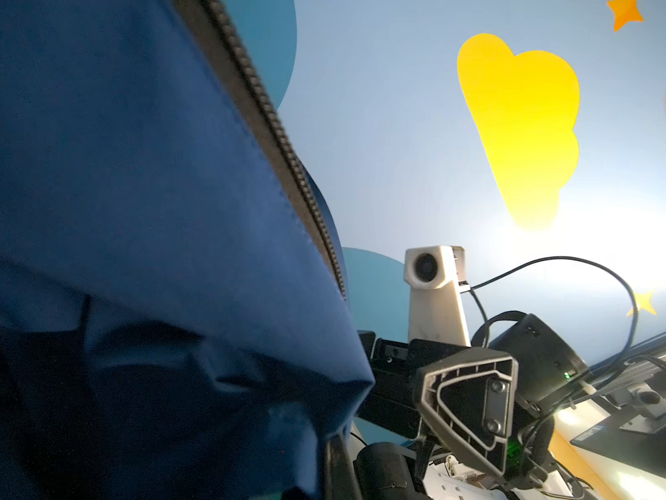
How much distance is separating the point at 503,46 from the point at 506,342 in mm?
518

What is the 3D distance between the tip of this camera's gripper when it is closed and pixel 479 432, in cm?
11.6

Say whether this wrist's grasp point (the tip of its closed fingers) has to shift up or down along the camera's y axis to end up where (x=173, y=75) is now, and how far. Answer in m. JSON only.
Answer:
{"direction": "up", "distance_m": 0.087}

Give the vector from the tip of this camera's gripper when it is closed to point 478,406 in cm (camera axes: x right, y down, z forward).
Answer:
(8.9, 2.4, 7.0)

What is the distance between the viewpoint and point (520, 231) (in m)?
0.588

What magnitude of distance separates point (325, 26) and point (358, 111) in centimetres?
14.9

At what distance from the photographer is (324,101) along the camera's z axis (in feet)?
1.869

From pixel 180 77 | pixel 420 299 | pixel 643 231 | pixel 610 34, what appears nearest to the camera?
pixel 180 77

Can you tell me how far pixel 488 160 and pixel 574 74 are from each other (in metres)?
0.178

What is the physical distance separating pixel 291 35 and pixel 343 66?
112mm

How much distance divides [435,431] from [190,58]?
0.179 metres

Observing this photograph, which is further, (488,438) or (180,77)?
(488,438)

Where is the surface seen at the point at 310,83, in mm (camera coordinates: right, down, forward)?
(-47, -295, 567)

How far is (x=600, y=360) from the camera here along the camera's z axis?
617 millimetres

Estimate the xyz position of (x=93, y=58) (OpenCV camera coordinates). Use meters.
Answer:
(-0.040, -0.030, 0.047)

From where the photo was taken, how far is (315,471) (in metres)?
0.066

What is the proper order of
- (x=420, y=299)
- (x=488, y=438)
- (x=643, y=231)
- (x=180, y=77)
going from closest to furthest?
(x=180, y=77) < (x=488, y=438) < (x=420, y=299) < (x=643, y=231)

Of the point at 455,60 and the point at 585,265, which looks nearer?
the point at 455,60

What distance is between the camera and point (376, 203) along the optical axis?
23.33 inches

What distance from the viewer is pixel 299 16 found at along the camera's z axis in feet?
1.812

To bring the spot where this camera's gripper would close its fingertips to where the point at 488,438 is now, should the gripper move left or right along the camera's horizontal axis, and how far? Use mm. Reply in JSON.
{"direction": "right", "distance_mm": 92}

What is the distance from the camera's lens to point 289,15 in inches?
21.77

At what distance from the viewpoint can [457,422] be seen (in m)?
0.152

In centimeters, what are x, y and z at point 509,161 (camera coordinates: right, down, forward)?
(33.3, -15.2, 57.1)

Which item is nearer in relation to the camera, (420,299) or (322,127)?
(420,299)

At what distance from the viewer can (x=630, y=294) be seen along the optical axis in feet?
1.949

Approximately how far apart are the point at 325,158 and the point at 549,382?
48.5cm
